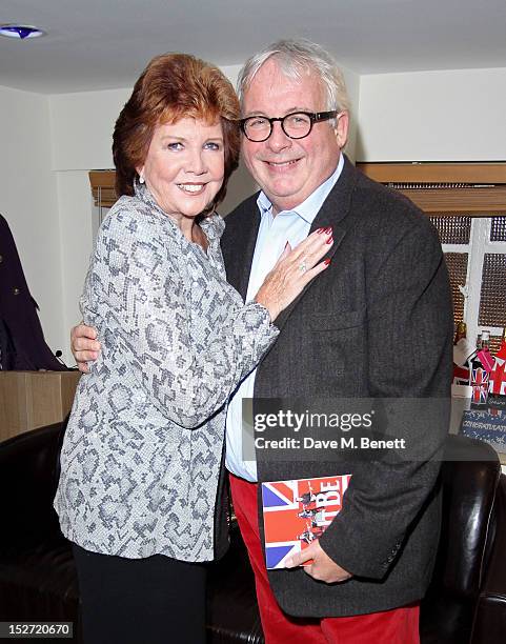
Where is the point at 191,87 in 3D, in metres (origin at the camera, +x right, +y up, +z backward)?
(-0.11, 0.40, -1.20)

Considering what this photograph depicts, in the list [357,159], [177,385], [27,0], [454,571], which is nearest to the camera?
[177,385]

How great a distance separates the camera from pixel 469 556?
6.62 ft

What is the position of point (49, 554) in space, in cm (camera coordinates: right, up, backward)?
(-68, -78, -232)

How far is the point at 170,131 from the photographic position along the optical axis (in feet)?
4.01

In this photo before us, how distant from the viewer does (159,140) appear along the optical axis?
123cm

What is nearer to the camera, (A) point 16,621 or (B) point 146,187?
(B) point 146,187

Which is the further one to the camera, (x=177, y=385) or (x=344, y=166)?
(x=344, y=166)

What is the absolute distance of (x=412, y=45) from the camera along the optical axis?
2199 mm

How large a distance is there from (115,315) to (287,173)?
433 millimetres

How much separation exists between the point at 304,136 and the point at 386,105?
1672mm

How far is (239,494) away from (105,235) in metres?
0.65

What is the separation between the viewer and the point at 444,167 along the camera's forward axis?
9.14ft

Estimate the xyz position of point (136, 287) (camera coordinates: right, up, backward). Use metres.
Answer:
(-0.19, 0.05, -1.10)

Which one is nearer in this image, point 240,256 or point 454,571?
point 240,256

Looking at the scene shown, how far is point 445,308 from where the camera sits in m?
1.19

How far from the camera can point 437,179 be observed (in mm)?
2820

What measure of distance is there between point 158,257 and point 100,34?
1.23 metres

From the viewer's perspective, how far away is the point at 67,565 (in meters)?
2.27

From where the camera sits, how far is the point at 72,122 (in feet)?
11.2

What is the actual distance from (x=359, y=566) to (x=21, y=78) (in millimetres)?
2536

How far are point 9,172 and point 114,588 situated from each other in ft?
8.17

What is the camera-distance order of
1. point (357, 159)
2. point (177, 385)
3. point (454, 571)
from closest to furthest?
point (177, 385), point (454, 571), point (357, 159)
